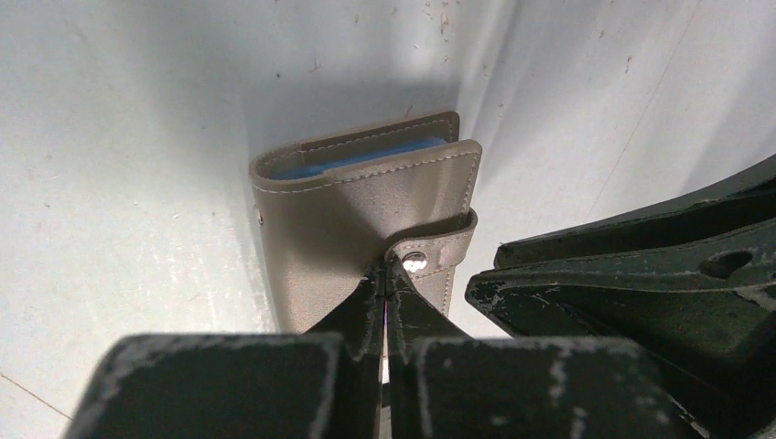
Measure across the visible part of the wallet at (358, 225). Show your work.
Actual size ≈ 7.4 cm
Edges: (262, 240), (470, 209)
Apparent size = sqrt((470 - 262)^2 + (240 - 209)^2) = 210 px
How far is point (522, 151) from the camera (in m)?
0.170
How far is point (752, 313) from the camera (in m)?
0.087
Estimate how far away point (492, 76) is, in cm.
14.0
